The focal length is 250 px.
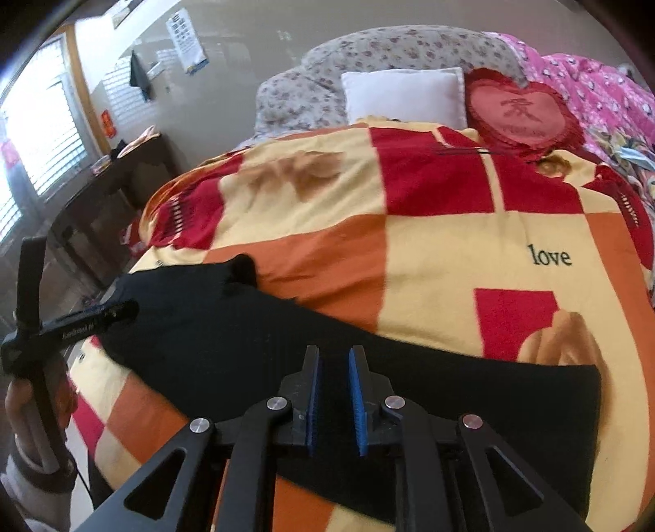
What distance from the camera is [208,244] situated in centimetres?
34.9

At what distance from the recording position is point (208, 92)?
3.311 feet

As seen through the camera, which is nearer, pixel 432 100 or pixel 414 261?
pixel 414 261

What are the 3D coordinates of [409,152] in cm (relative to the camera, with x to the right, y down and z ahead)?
(9.7, -16.6, 26.1)

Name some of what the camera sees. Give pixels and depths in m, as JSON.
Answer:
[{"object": "pants", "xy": [471, 393], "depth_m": 0.124}]

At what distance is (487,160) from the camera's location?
224 millimetres

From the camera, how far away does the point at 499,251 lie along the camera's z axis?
0.211 m

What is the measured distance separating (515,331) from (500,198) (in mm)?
155

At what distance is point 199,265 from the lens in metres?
0.254

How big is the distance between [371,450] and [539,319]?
19.0 centimetres

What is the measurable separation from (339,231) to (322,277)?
0.192ft

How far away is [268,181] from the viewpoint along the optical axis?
32.9 cm

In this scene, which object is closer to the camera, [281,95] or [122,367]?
[122,367]

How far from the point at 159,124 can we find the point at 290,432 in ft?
6.688

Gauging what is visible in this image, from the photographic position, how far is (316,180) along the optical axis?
0.304 meters

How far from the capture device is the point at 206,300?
8.40 inches

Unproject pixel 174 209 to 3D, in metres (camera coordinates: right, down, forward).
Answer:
(-0.304, -0.159, 0.412)

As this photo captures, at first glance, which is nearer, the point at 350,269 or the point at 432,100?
the point at 350,269
